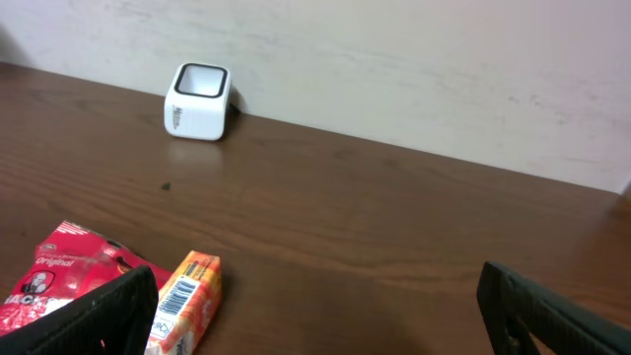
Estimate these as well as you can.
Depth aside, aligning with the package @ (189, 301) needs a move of 81mm left and 90mm down.
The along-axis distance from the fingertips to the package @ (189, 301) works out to 83mm.
